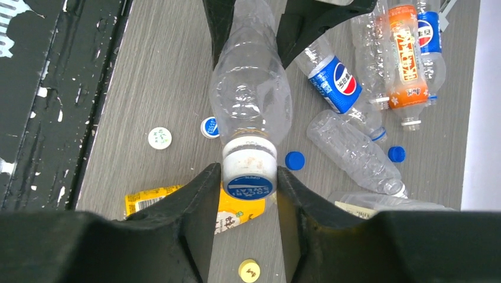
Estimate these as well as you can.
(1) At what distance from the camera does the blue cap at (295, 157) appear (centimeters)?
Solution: I'd say 40.2 centimeters.
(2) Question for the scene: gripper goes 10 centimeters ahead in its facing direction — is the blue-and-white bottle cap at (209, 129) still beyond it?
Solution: yes
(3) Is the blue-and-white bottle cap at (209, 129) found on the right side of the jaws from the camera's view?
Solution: no
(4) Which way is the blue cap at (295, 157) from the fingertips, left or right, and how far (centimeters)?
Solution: 7.0 centimeters to the right or so.
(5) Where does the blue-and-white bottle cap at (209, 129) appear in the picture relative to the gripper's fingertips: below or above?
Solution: In the picture, the blue-and-white bottle cap at (209, 129) is above the gripper's fingertips.
